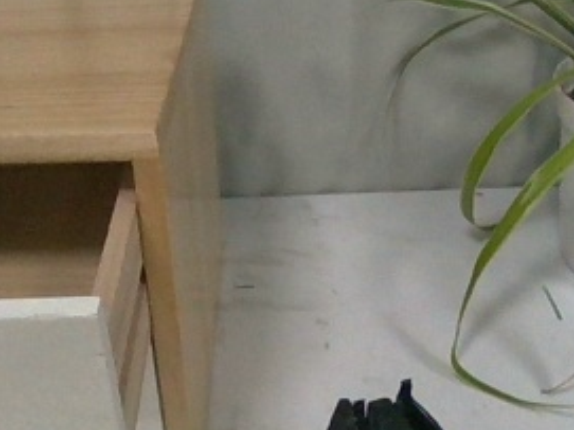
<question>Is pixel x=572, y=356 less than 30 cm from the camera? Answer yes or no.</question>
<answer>No</answer>
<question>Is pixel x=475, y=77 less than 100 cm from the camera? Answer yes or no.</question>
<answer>Yes</answer>
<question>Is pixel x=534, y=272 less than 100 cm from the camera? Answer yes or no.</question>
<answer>Yes</answer>
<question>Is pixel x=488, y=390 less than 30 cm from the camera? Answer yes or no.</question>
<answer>No</answer>
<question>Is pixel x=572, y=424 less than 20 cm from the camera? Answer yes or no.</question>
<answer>No</answer>
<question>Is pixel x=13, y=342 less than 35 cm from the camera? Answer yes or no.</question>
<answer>Yes</answer>
